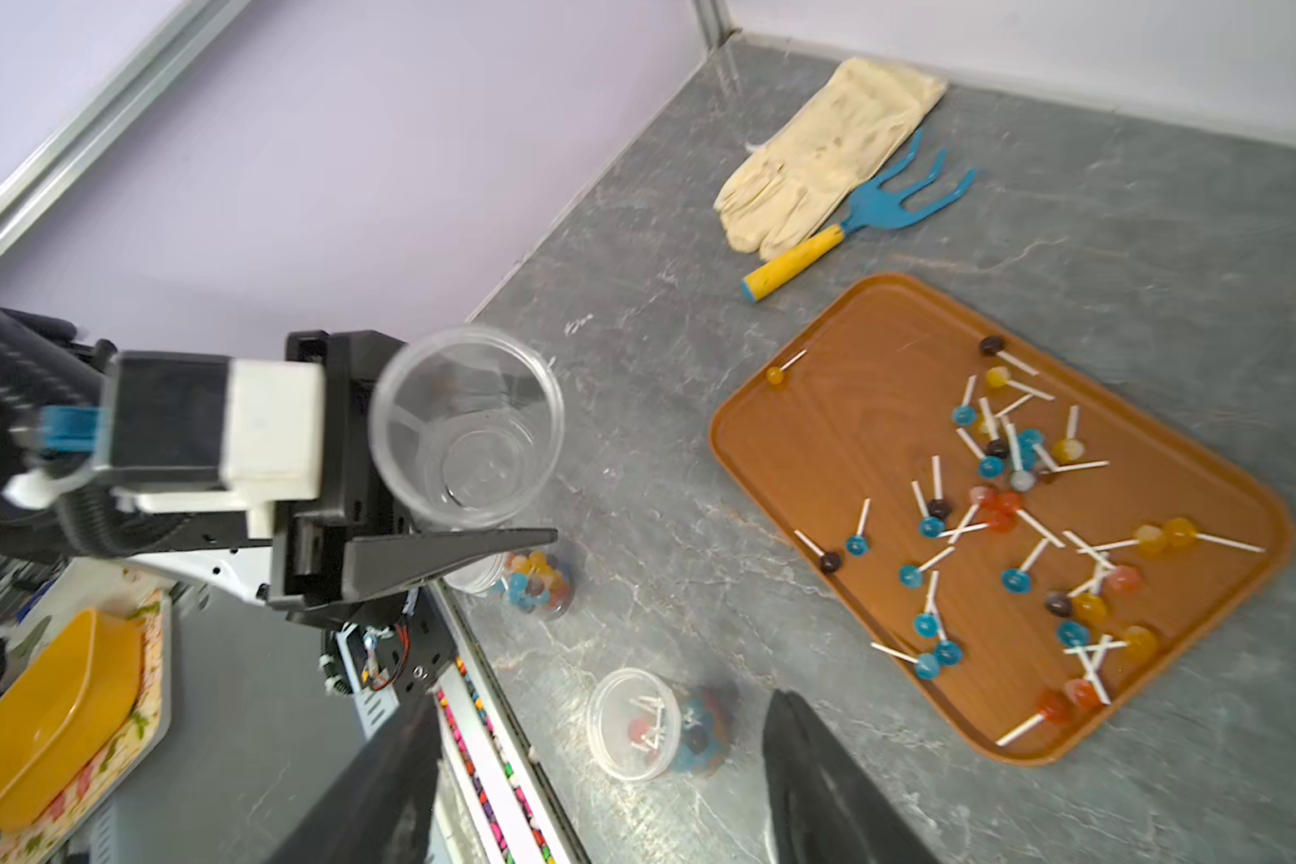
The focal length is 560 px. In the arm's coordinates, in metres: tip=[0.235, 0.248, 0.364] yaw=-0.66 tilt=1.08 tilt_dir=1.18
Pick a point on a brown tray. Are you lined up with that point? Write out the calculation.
Brown tray: pixel (830, 410)
Spot straight below the gripper: (836, 774)
Error right in the picture ≈ 0.044 m
Error up in the picture ≈ 0.243 m
Picture right, in the arm's axes = (cos(yaw), sin(yaw)) = (cos(-0.66), sin(-0.66)) = (0.790, -0.613)
Picture up, in the arm's axes = (-sin(yaw), cos(yaw)) = (0.613, 0.790)
Move = error right × picture right + error up × picture up = 0.044 × (0.790, -0.613) + 0.243 × (0.613, 0.790) = (0.184, 0.165) m
Target = tip + move = (0.235, 0.248) + (0.184, 0.165) = (0.419, 0.413) m
Length of the move = √(0.184² + 0.165²) = 0.247 m
Lined up (within 0.02 m)? 0.247 ≥ 0.02, so no
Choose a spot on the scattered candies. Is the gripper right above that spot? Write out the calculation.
Scattered candies: pixel (1004, 514)
Spot straight below the gripper: (836, 774)
Error right in the picture ≈ 0.134 m
Error up in the picture ≈ 0.138 m
Picture right, in the arm's axes = (cos(yaw), sin(yaw)) = (cos(-0.66), sin(-0.66)) = (0.790, -0.613)
Picture up, in the arm's axes = (-sin(yaw), cos(yaw)) = (0.613, 0.790)
Move = error right × picture right + error up × picture up = 0.134 × (0.790, -0.613) + 0.138 × (0.613, 0.790) = (0.190, 0.027) m
Target = tip + move = (0.235, 0.248) + (0.190, 0.027) = (0.425, 0.275) m
Length of the move = √(0.190² + 0.027²) = 0.192 m
Lined up (within 0.02 m)? 0.192 ≥ 0.02, so no
